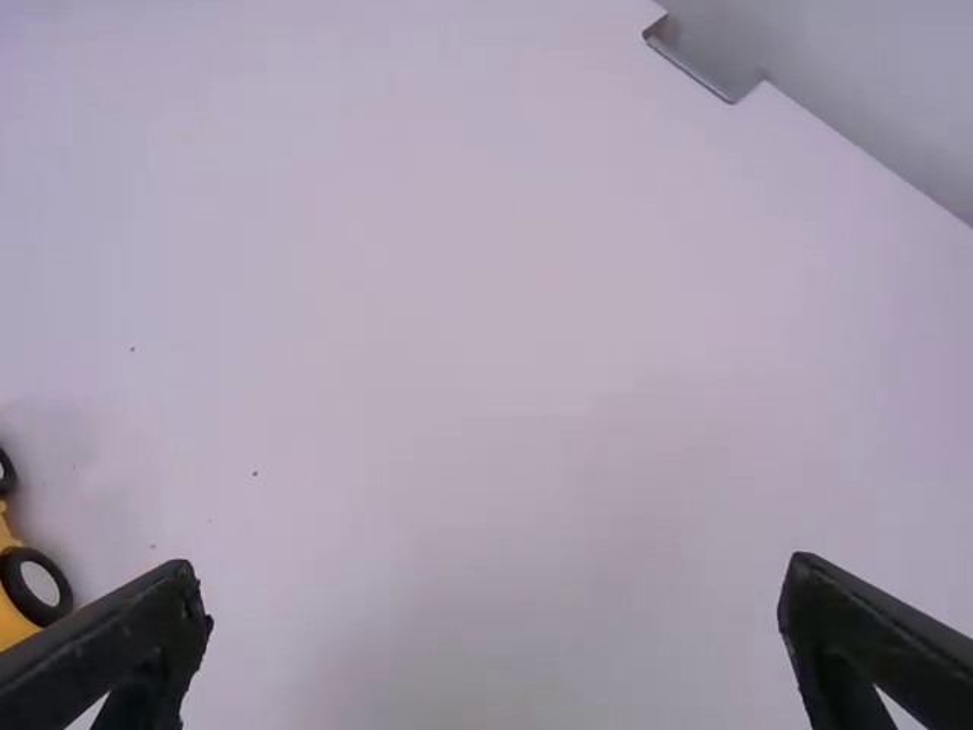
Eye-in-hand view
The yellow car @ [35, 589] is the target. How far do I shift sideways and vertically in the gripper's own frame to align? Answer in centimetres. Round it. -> left by 14, then down by 6
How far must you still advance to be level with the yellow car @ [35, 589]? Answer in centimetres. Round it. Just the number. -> 6
